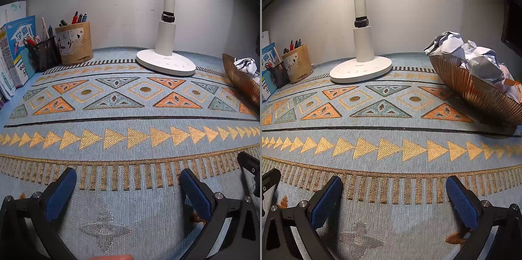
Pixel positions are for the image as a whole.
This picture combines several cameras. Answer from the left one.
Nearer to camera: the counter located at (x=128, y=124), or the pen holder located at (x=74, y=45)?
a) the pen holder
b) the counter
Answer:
b
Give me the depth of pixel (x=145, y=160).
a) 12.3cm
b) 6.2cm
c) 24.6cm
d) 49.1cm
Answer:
a
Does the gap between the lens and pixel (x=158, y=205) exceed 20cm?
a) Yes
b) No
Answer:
b
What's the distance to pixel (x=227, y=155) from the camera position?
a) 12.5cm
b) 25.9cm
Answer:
a
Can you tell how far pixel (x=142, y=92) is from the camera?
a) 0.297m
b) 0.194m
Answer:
b
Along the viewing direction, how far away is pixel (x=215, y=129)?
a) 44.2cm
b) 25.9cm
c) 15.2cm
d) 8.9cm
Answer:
c
